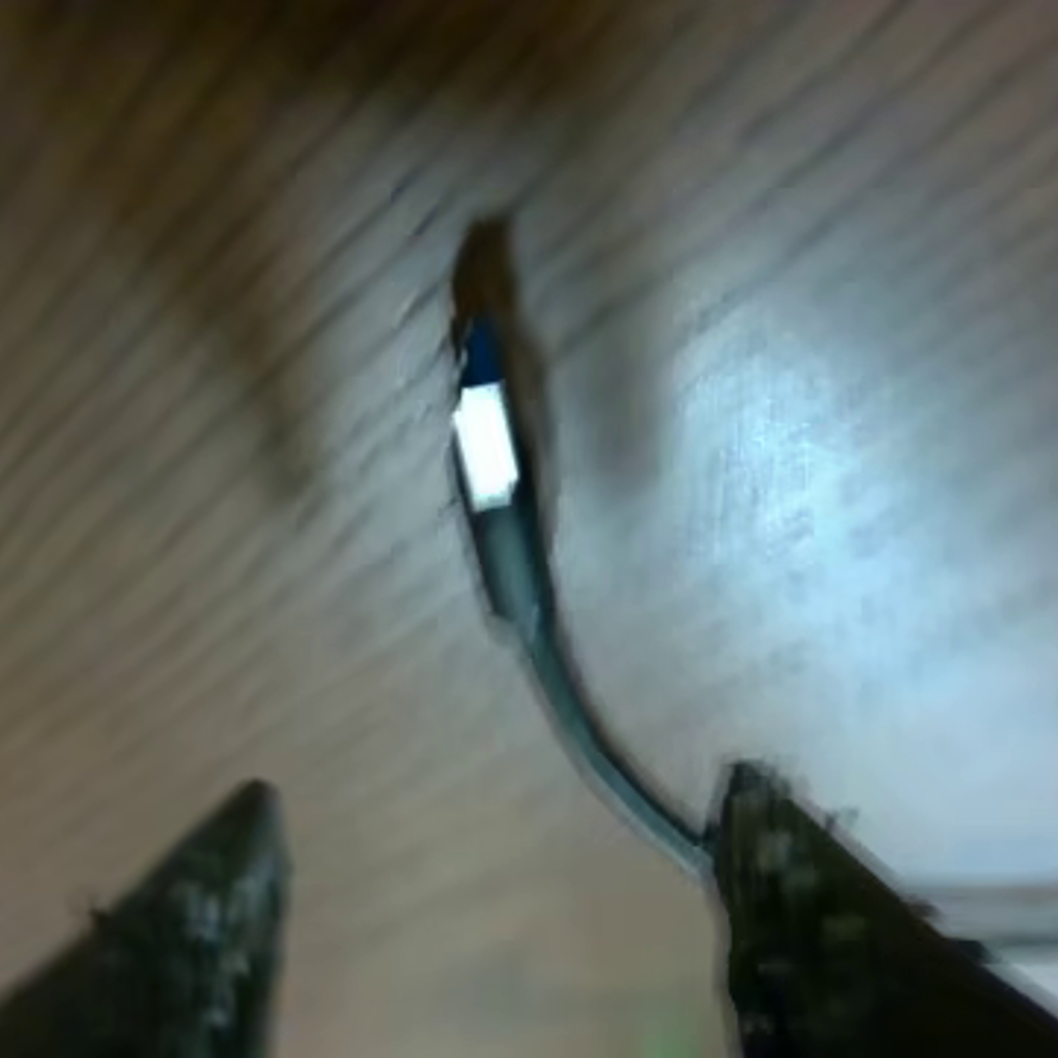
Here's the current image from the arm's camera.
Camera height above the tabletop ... 8.7 cm
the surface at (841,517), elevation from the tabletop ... 0.0 cm
